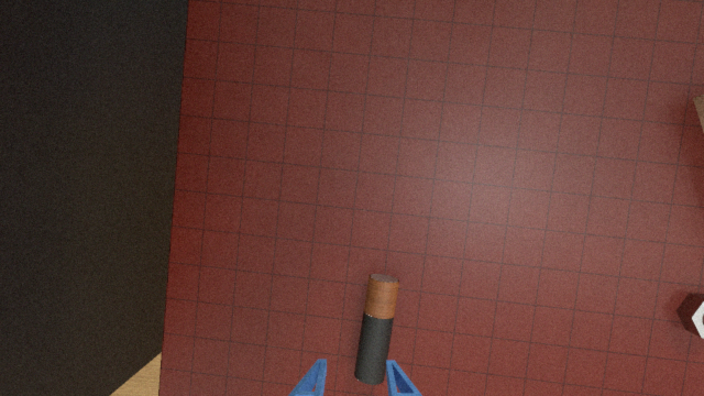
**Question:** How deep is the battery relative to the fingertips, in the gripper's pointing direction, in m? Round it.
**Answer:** 0.09

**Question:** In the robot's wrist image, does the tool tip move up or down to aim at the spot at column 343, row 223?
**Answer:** up

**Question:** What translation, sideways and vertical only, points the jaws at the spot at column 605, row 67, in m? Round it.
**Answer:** right 0.16, up 0.15

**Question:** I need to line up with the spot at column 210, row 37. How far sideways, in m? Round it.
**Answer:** left 0.10

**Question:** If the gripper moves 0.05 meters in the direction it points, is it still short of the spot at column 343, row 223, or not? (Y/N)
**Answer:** Y.

